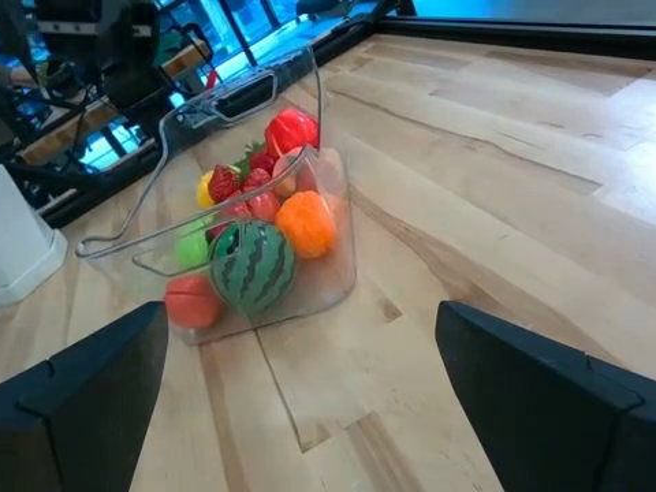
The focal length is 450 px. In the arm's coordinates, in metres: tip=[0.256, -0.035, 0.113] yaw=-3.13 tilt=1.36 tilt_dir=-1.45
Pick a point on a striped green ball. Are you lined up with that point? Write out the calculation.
Striped green ball: pixel (252, 263)
Where the gripper would land if lowered straight down: below the image
Gap right in the image: about -0.063 m
Gap up in the image: about 0.152 m
Image right, in the arm's axes = (cos(yaw), sin(yaw)) = (cos(-3.13), sin(-3.13)) = (-1.000, -0.012)
Image up, in the arm's axes = (-sin(yaw), cos(yaw)) = (0.012, -1.000)
Move = gap right * image right + gap up * image up = -0.063 * (-1.000, -0.012) + 0.152 * (0.012, -1.000) = (0.065, -0.151) m
Target = tip + move = (0.256, -0.035) + (0.065, -0.151) = (0.321, -0.186) m
Distance to move = sqrt(0.065^2 + (-0.151)^2) = 0.164 m
Lined up (within 0.02 m)? 0.164 >= 0.02, so no
